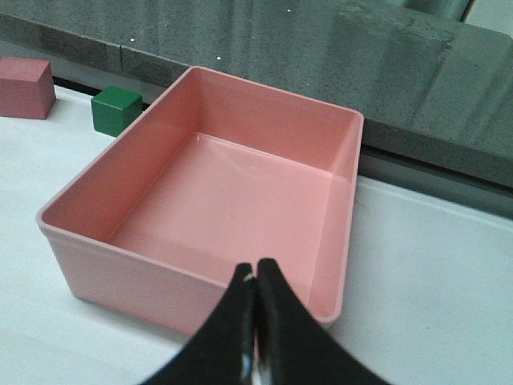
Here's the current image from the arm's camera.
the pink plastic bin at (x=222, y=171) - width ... 23.9 centimeters
